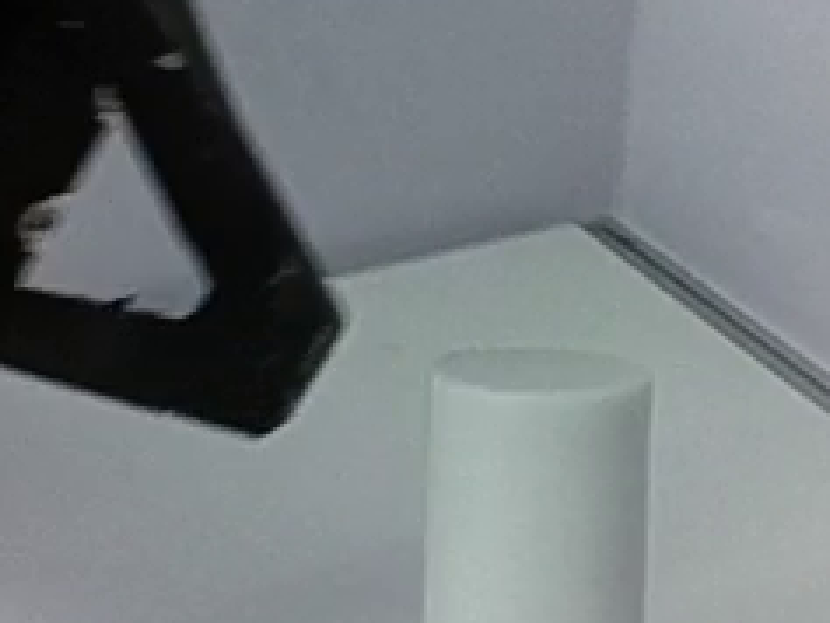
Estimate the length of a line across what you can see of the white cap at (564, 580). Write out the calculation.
Physical span ≈ 1.5 cm
Edges: (428, 578), (645, 582)
Apparent span = √((645 − 428)² + (582 − 578)²) = 217 px
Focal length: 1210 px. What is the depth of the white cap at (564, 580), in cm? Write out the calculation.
Depth = focal length × physical span ÷ apparent span = 1210 × 1.5 ÷ 217 = 8.4 cm
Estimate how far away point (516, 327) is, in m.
0.765
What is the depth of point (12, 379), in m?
0.655
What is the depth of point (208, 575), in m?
0.534
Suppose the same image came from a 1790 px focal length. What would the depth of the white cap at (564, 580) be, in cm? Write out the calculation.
Depth = focal length × physical span ÷ apparent span = 1790 × 1.5 ÷ 217 = 12.4 cm
